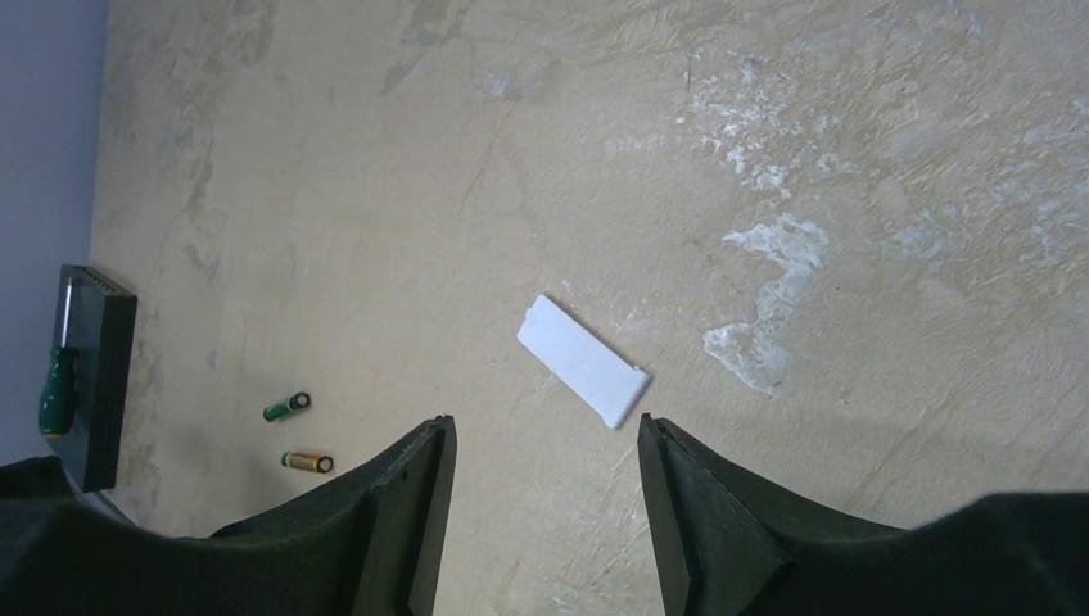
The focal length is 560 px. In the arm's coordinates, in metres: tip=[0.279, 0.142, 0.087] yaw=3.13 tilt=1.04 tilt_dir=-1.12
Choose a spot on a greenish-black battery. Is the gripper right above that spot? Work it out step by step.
Greenish-black battery: at (297, 403)
Going straight down, the gripper lands at: (670, 396)
Gap right in the image ≈ -0.246 m
Gap up in the image ≈ -0.015 m
Image right, in the arm's axes = (cos(yaw), sin(yaw)) = (cos(3.13), sin(3.13)) = (-1.000, 0.012)
Image up, in the arm's axes = (-sin(yaw), cos(yaw)) = (-0.012, -1.000)
Move = gap right × image right + gap up × image up = -0.246 × (-1.000, 0.012) + (-0.015) × (-0.012, -1.000) = (0.246, 0.012) m
New position = tip + move = (0.279, 0.142) + (0.246, 0.012) = (0.525, 0.154) m
Distance to move = √(0.246² + 0.012²) = 0.246 m
Lined up (within 0.02 m)? 0.246 ≥ 0.02, so no
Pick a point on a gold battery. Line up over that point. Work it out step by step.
Gold battery: at (297, 461)
Going straight down, the gripper lands at: (670, 396)
Gap right in the image ≈ -0.243 m
Gap up in the image ≈ -0.050 m
Image right, in the arm's axes = (cos(yaw), sin(yaw)) = (cos(3.13), sin(3.13)) = (-1.000, 0.012)
Image up, in the arm's axes = (-sin(yaw), cos(yaw)) = (-0.012, -1.000)
Move = gap right × image right + gap up × image up = -0.243 × (-1.000, 0.012) + (-0.050) × (-0.012, -1.000) = (0.244, 0.047) m
New position = tip + move = (0.279, 0.142) + (0.244, 0.047) = (0.523, 0.189) m
Distance to move = √(0.244² + 0.047²) = 0.248 m
Lined up before moving (within 0.02 m)? 0.248 ≥ 0.02, so no
